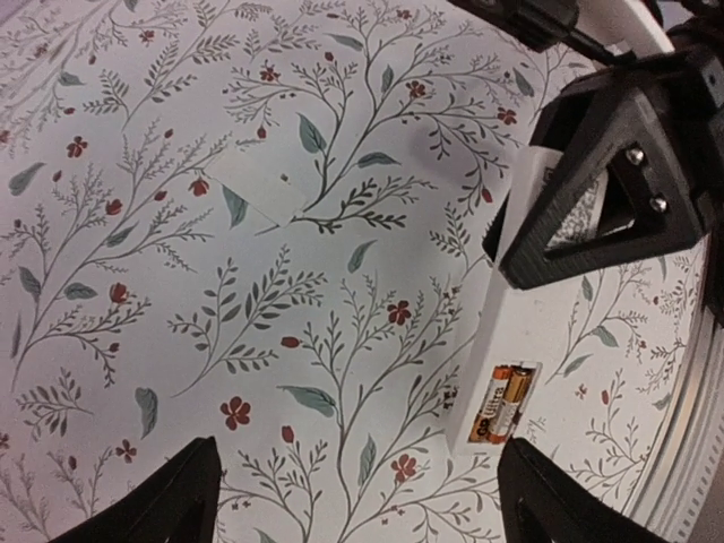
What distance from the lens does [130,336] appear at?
7.22 inches

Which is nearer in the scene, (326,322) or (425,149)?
(326,322)

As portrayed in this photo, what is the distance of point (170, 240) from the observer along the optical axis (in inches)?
7.92

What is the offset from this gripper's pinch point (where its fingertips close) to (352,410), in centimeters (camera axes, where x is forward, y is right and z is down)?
(10.4, -0.4, 2.4)

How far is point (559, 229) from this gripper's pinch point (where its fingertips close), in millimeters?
101

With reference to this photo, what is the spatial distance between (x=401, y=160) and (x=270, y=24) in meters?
0.154

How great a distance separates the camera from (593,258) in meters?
0.125

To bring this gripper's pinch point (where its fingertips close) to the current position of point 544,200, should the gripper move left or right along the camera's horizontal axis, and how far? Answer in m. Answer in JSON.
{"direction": "right", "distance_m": 0.064}

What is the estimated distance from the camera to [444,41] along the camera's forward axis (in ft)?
0.927

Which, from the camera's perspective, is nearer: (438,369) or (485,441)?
(485,441)

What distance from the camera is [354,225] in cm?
22.4

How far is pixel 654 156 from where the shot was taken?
101 millimetres

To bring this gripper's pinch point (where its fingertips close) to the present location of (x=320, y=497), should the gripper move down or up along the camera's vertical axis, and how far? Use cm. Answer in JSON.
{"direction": "down", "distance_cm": 7.1}

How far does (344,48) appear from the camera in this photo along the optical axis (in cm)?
26.0

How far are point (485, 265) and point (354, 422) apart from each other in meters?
0.123

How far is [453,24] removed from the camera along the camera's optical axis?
29.2 cm

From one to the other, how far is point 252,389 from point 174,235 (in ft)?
0.315

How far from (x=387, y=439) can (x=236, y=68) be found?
25.8 cm

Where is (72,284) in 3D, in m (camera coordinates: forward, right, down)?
(0.183, -0.166, 0.011)

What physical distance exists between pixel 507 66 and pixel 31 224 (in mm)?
385

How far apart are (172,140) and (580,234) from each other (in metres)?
0.230

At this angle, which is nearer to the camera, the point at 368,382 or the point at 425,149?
the point at 368,382

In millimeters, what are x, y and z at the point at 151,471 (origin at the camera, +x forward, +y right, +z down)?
(167, -111, 110)

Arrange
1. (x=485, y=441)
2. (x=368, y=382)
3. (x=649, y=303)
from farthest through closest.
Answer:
(x=649, y=303) → (x=368, y=382) → (x=485, y=441)

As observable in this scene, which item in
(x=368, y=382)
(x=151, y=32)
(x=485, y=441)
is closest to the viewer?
(x=485, y=441)

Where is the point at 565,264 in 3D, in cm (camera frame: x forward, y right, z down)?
(12.8, 7.6, -0.1)

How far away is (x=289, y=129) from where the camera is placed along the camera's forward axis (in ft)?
0.763
